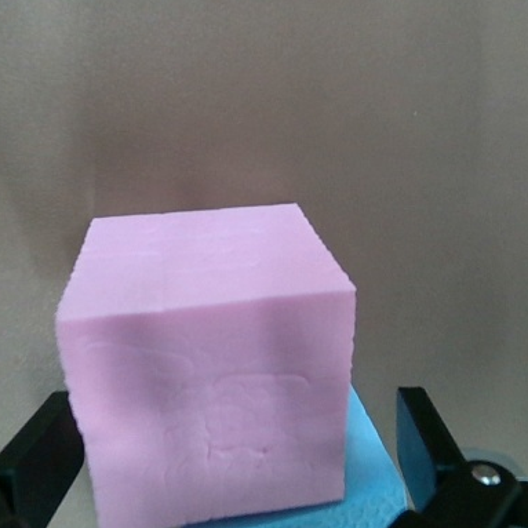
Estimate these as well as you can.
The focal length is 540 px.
For a straight-on approach to the light blue block at pixel <374, 501>, what lateral and vertical repositioning does the gripper need first?
=> About 36 millimeters to the right and 13 millimeters down.
How far is the pink cube at pixel <206, 321> displaced sideways from the gripper fingers?
=> Probably 3 millimeters to the left.
How far is the pink cube at pixel <206, 321> displaced vertically from the end effector's aim, in the end effector frame?
=> Roughly 43 millimeters up.
